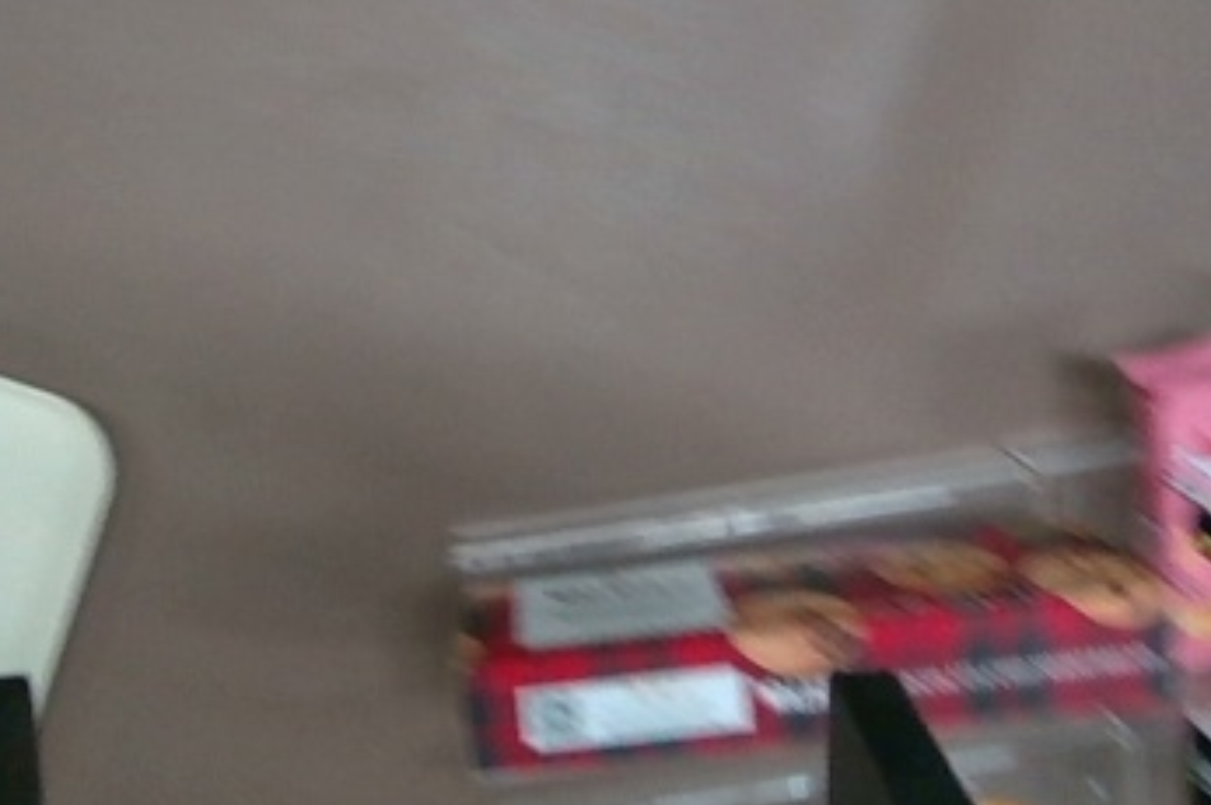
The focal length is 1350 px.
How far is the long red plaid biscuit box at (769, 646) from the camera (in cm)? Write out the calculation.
True size ≈ 23.2 cm
Endpoints: (468, 676), (1164, 607)
Apparent size = sqrt((1164 - 468)^2 + (676 - 607)^2) = 699 px
Depth = focal length * true size / apparent size = 1350 * 23.2 / 699 = 44.8 cm
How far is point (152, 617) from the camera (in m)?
0.557
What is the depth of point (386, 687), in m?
0.557
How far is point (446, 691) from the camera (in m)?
0.557
